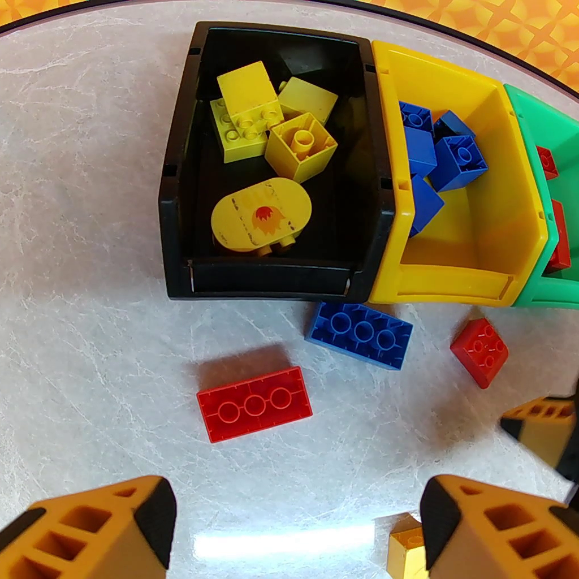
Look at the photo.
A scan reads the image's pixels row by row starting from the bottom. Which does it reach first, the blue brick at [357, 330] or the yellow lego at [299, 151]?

The blue brick

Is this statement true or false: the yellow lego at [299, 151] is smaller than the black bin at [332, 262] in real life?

True

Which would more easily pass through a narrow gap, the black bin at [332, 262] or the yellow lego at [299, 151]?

The yellow lego

